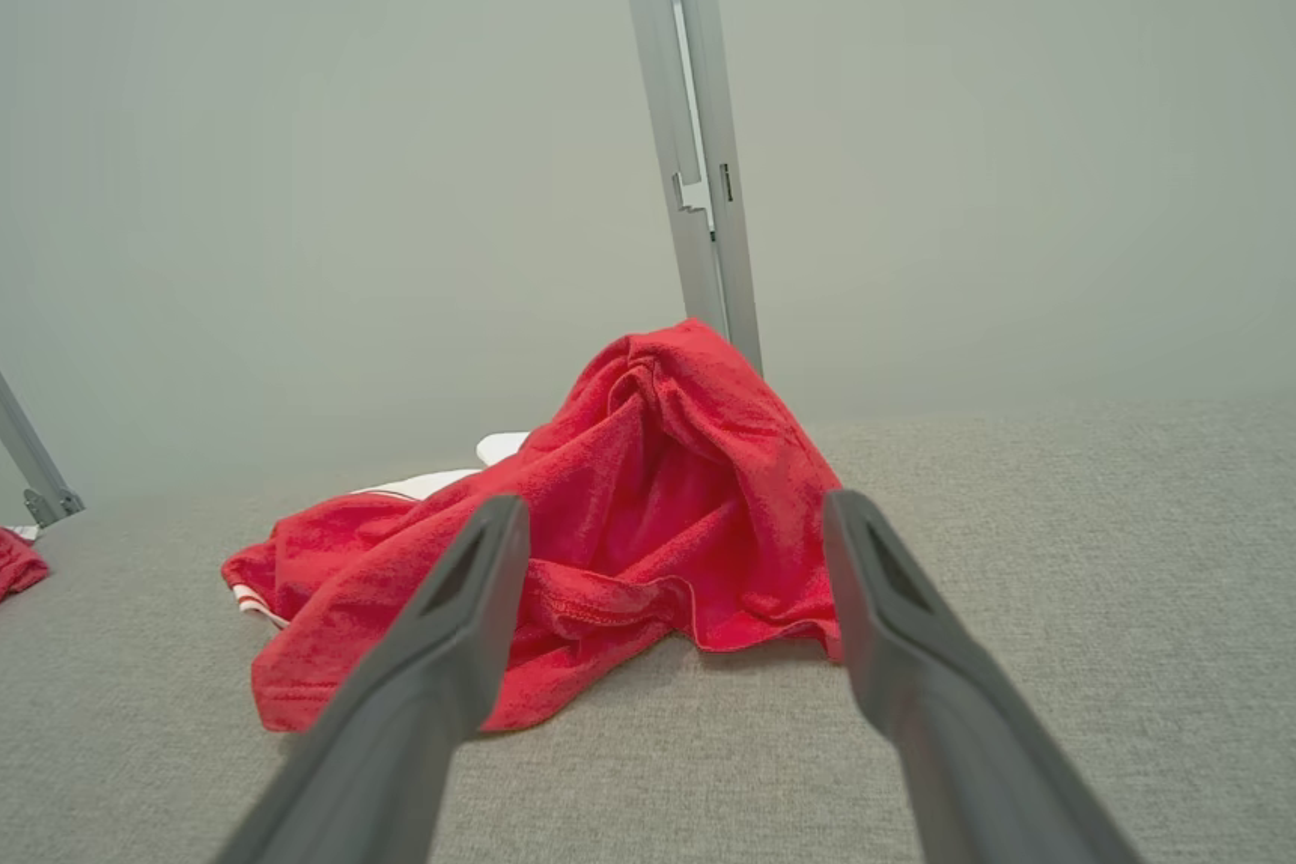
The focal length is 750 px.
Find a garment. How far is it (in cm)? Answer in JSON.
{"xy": [619, 550], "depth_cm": 29.2}
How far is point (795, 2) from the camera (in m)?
0.64
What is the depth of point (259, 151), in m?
0.78
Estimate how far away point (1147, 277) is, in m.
0.68
